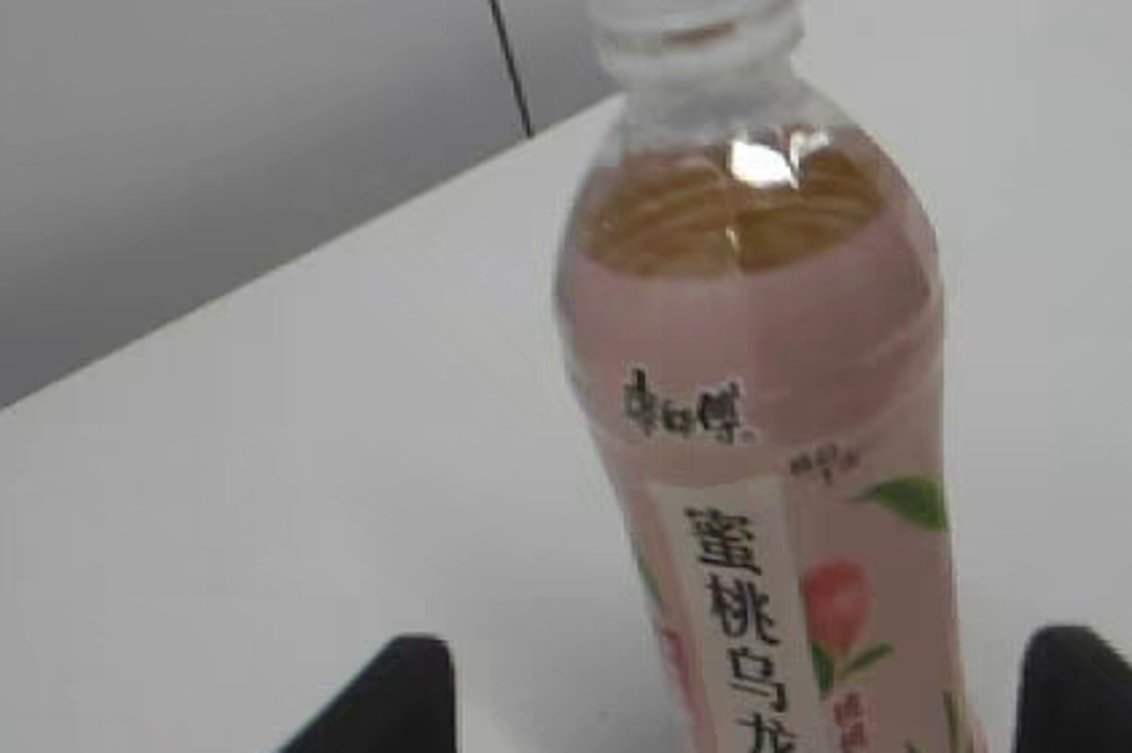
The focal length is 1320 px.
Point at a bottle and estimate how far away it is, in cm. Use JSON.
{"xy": [748, 299], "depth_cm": 18.6}
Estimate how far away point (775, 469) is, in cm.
19.6
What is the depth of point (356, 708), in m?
0.10
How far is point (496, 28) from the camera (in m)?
0.69
